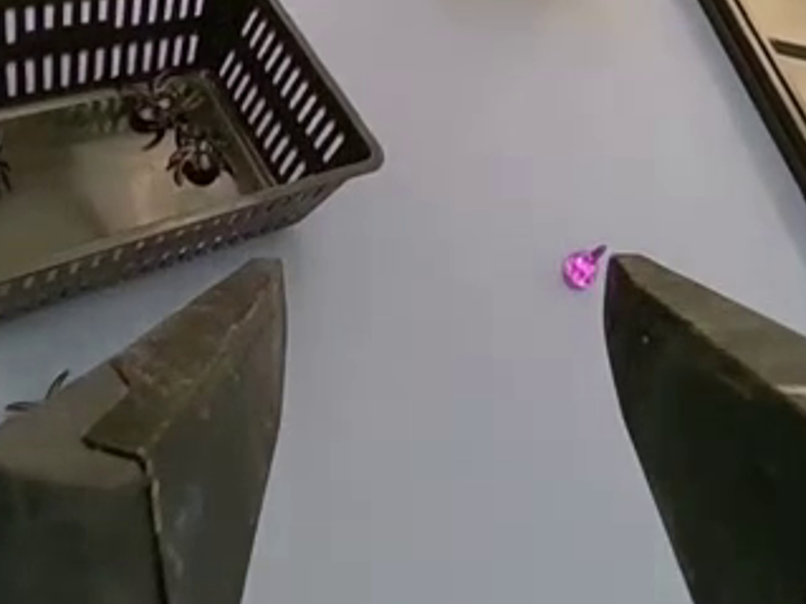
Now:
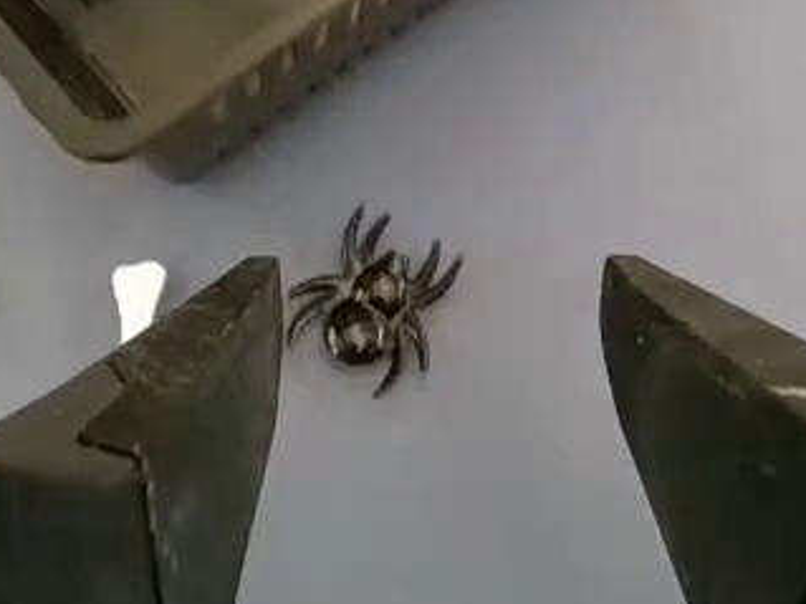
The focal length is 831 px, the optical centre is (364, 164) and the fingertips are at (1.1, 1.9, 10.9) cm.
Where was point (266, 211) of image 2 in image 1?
[14, 359]
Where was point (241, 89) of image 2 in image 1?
[23, 282]
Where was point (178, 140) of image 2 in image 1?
out of view
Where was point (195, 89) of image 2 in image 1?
[7, 272]
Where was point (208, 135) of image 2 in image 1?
out of view
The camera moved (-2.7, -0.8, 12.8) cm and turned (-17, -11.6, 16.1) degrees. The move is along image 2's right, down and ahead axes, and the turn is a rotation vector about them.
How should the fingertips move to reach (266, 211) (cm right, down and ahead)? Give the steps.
In image 1: (14, 359)
Lens distortion: too large to triangulate
Estimated depth ≈ 16.0 cm
Right of the camera = (x - centre x) × depth / focal length = (266 - 364) × 16.0 / 831 = -1.9 cm
Down from the camera = (y - centre y) × depth / focal length = (211 - 164) × 16.0 / 831 = 0.9 cm
Offset = (right, down, depth) - fingertips = (-1.9, 0.9, 16.0) - (1.1, 1.9, 10.9) = (-3.0, -1.0, 5.1) cm
Between the fingers? no
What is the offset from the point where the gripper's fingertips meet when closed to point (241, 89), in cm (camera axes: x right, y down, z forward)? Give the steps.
In image 1: (23, 282)
Lens distortion: small, but the parallax is too slight for a reliable depth
Estimated depth ≈ 12.9 cm
Right of the camera = (x - centre x) × depth / focal length = (241 - 364) × 12.9 / 831 = -1.9 cm
Down from the camera = (y - centre y) × depth / focal length = (89 - 164) × 12.9 / 831 = -1.2 cm
Offset = (right, down, depth) - fingertips = (-1.9, -1.2, 12.9) - (1.1, 1.9, 10.9) = (-3.0, -3.1, 2.0) cm
Between the fingers? no
